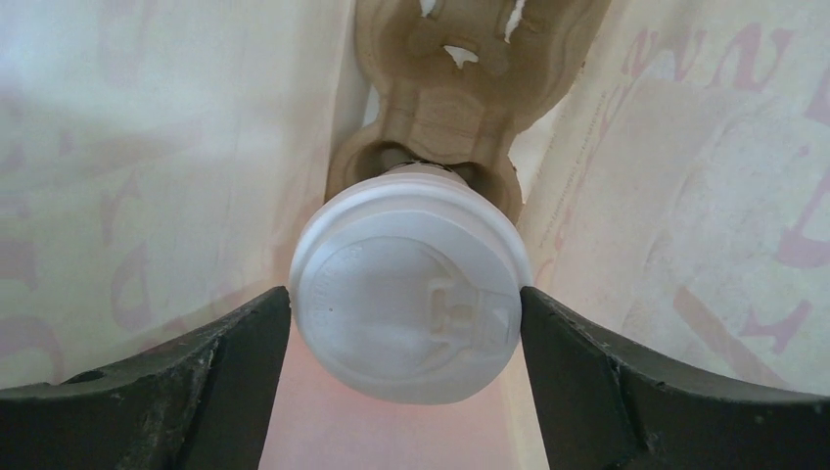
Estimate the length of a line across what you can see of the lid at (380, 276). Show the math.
Real span ≈ 7.6 cm
Opposite edges: (294, 257), (519, 308)
Span in the image = sqrt((519 - 294)^2 + (308 - 257)^2) = 231 px
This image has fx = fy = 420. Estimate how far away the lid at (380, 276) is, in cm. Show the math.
Distance from the camera = focal length * real span / span in the image = 420 * 7.6 / 231 = 13.8 cm
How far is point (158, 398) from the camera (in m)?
0.070
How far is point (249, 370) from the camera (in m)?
0.109
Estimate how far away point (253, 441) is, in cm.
11.2
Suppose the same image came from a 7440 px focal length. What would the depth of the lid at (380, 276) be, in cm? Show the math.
Distance from the camera = focal length * real span / span in the image = 7440 * 7.6 / 231 = 244.8 cm
